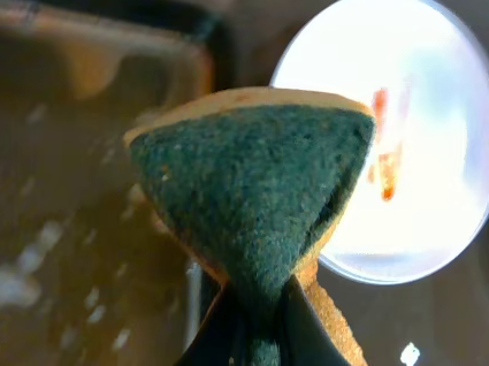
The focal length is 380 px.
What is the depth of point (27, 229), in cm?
18.4
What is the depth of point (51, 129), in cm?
19.4
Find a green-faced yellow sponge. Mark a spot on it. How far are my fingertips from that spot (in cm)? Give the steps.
Where the fingertips would meet: pixel (261, 292), depth ≈ 9.5 cm
Green-faced yellow sponge: pixel (250, 158), depth ≈ 8.1 cm
Ahead = object depth - fingertip depth = 8.1 - 9.5 = -1.4 cm
Right of the fingertips ≈ -0.2 cm
Down from the fingertips ≈ -3.4 cm
Distance = √(ahead² + right² + down²) = √((-1.4)² + (-0.2)² + (-3.4)²) = 3.7 cm
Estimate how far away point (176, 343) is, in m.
0.20
